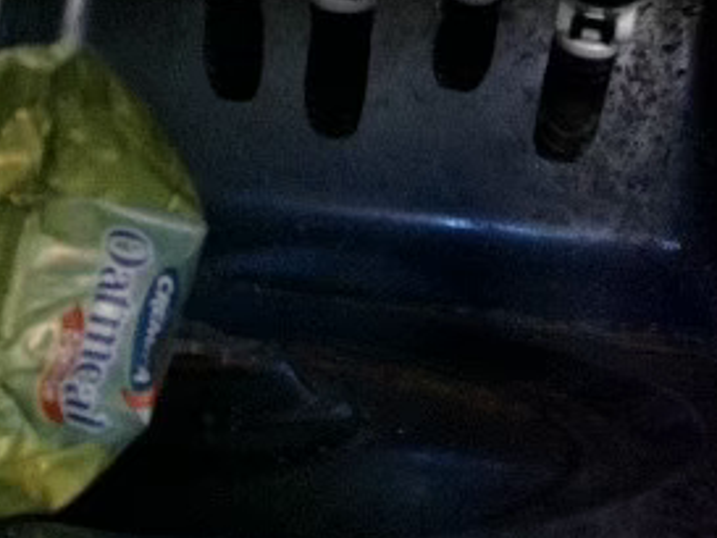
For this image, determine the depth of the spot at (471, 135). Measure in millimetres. 325 millimetres.
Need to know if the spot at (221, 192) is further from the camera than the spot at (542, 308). Yep.
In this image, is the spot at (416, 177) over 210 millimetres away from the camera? Yep.
